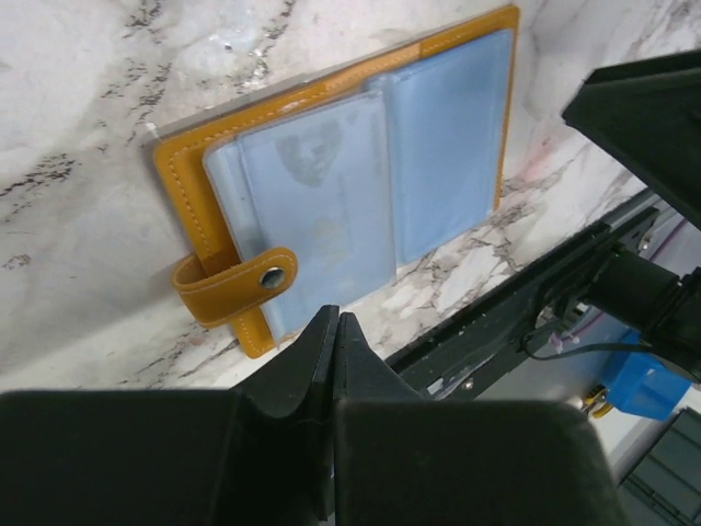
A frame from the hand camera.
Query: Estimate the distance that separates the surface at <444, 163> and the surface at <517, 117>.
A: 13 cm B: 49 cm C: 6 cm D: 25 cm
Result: C
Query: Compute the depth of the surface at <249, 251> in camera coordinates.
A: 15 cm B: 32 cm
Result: A
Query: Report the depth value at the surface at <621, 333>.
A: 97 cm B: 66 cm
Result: B
